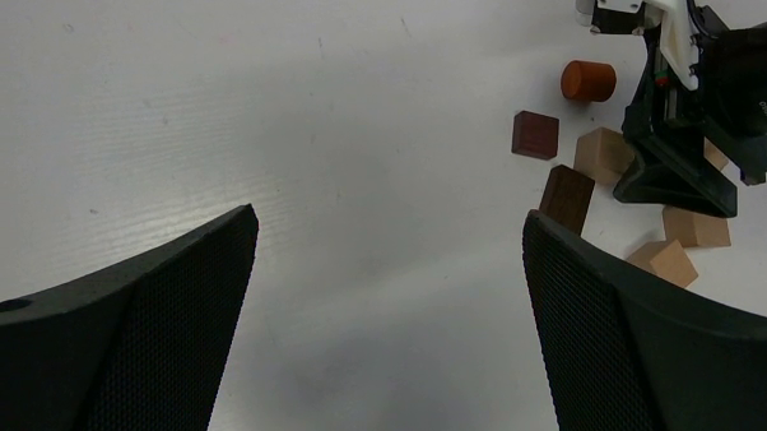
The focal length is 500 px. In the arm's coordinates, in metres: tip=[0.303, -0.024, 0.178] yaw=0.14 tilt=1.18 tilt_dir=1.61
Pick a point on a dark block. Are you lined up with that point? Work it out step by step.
Dark block: pixel (533, 129)
Where the gripper would land, going straight down: (331, 263)
Offset right in the picture ≈ 0.135 m
Offset up in the picture ≈ 0.096 m
Picture right, in the arm's axes = (cos(yaw), sin(yaw)) = (cos(0.14), sin(0.14)) = (0.990, 0.140)
Picture up, in the arm's axes = (-sin(yaw), cos(yaw)) = (-0.140, 0.990)
Move = offset right × picture right + offset up × picture up = 0.135 × (0.990, 0.140) + 0.096 × (-0.140, 0.990) = (0.120, 0.114) m
New position = tip + move = (0.303, -0.024) + (0.120, 0.114) = (0.423, 0.090) m
Distance to move = √(0.120² + 0.114²) = 0.166 m
Lined up (within 0.02 m)? 0.166 ≥ 0.02, so no
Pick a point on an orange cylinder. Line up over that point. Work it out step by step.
Orange cylinder: pixel (590, 82)
Where the gripper would land, going straight down: (331, 263)
Offset right in the picture ≈ 0.176 m
Offset up in the picture ≈ 0.133 m
Picture right, in the arm's axes = (cos(yaw), sin(yaw)) = (cos(0.14), sin(0.14)) = (0.990, 0.140)
Picture up, in the arm's axes = (-sin(yaw), cos(yaw)) = (-0.140, 0.990)
Move = offset right × picture right + offset up × picture up = 0.176 × (0.990, 0.140) + 0.133 × (-0.140, 0.990) = (0.156, 0.156) m
New position = tip + move = (0.303, -0.024) + (0.156, 0.156) = (0.459, 0.132) m
Distance to move = √(0.156² + 0.156²) = 0.221 m
Already lined up (within 0.02 m)? 0.221 ≥ 0.02, so no
